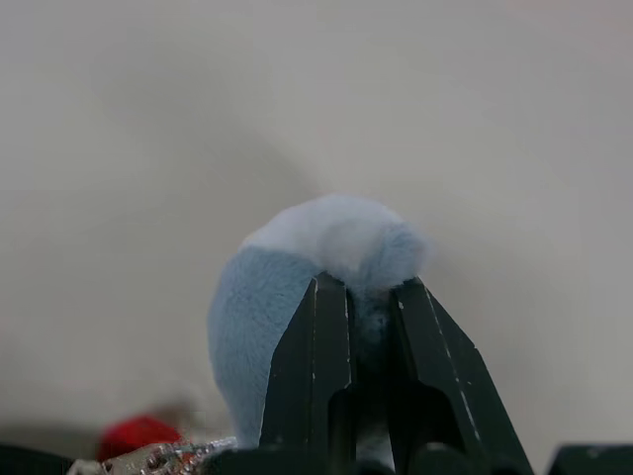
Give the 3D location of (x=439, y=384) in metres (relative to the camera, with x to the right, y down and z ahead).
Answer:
(0.020, 0.023, 0.060)

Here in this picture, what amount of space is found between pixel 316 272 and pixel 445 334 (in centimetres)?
3.2

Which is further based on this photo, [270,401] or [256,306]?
[256,306]

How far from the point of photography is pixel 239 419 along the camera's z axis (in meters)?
0.097

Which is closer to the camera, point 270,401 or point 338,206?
point 270,401

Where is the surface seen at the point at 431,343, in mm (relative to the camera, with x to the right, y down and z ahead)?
(20, 18, 66)

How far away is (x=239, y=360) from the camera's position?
9.5cm

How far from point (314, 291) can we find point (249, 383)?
3.2cm

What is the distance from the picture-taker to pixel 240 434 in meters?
0.097

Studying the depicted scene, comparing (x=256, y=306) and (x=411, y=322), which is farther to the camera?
(x=256, y=306)

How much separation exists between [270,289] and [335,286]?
22mm

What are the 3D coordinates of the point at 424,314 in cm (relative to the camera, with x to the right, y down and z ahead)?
(2.0, 1.4, 7.0)

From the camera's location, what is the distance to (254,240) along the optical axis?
0.107m

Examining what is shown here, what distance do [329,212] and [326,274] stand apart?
0.016 meters

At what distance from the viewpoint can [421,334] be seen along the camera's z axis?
6.7cm

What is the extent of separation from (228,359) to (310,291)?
0.034 metres

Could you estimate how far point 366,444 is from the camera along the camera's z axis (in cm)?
7.7

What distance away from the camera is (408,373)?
63mm

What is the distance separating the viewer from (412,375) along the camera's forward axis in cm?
6.2

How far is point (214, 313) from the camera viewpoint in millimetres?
104

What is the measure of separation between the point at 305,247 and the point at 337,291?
2.0 cm
